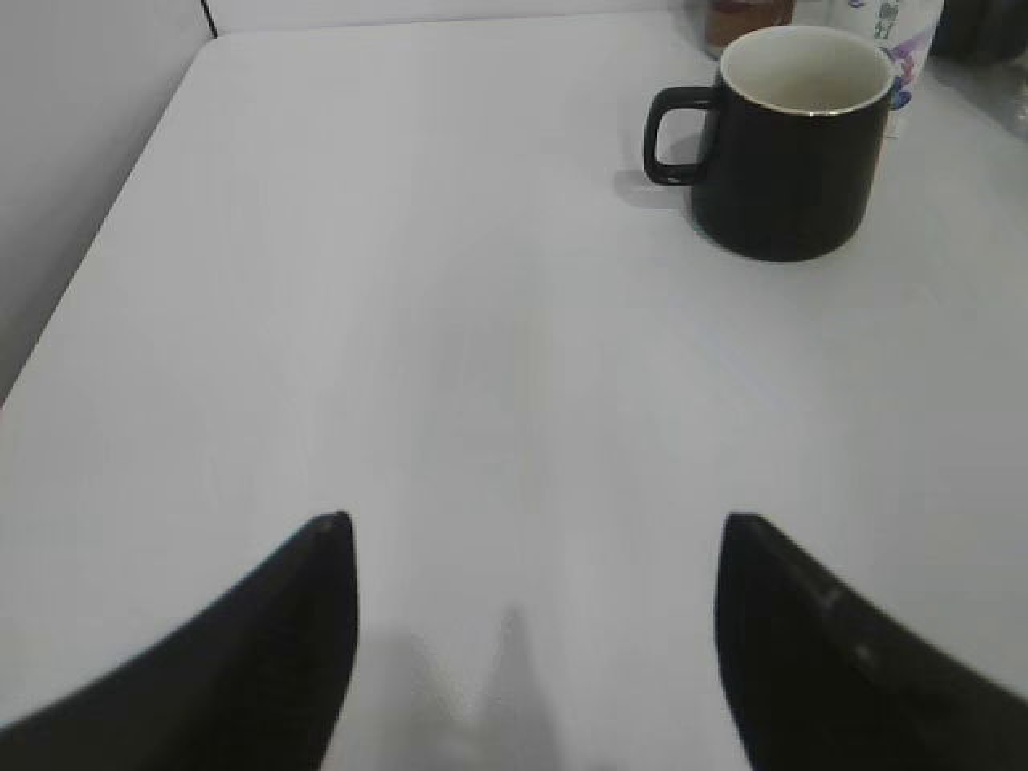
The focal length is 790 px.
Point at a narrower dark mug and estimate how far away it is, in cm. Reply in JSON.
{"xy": [797, 97], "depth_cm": 41.4}
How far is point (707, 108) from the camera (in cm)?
39.1
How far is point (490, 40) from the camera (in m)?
0.585
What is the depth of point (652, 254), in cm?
41.8
